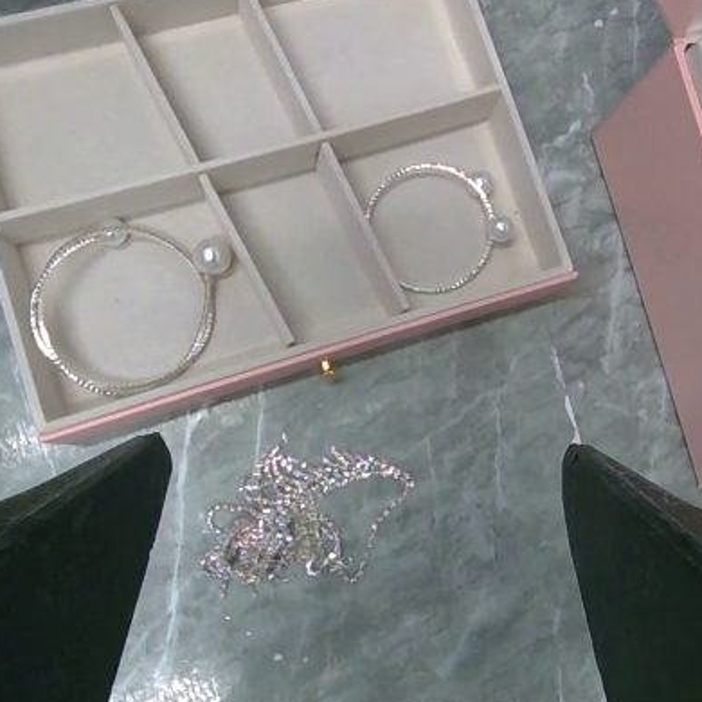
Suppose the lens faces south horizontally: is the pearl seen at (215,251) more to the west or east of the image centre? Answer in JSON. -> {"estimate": "east"}
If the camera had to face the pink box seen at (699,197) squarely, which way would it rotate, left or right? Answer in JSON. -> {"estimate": "right"}
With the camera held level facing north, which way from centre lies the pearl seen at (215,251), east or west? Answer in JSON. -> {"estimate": "west"}
